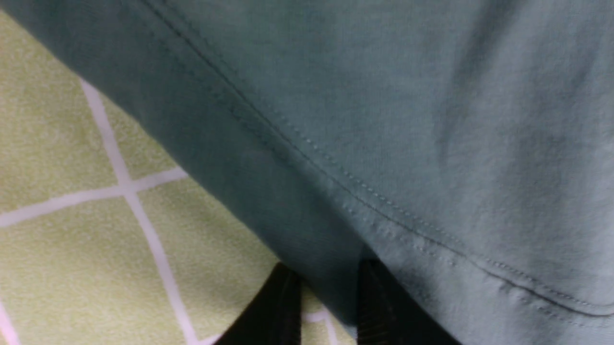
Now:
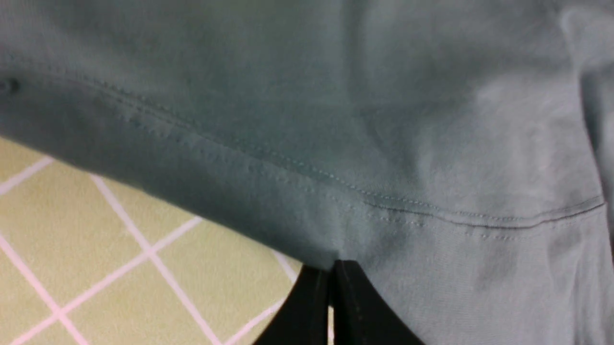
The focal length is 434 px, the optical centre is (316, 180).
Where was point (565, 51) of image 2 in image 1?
out of view
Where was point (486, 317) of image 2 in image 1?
out of view
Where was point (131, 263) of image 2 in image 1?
[89, 195]
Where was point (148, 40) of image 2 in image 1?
out of view
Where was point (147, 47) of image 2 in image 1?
out of view
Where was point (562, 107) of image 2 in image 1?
out of view
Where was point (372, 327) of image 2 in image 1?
on the gripper
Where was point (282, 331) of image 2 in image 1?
on the gripper
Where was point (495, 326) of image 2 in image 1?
out of view
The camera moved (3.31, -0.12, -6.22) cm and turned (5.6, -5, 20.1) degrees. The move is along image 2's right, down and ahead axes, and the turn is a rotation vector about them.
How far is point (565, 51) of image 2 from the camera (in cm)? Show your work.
Same point in image 1: out of view, so can't triangulate
Estimated depth ≈ 19.7 cm
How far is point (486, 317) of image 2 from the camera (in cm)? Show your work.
Same point in image 1: out of view, so can't triangulate
Estimated depth ≈ 20.5 cm
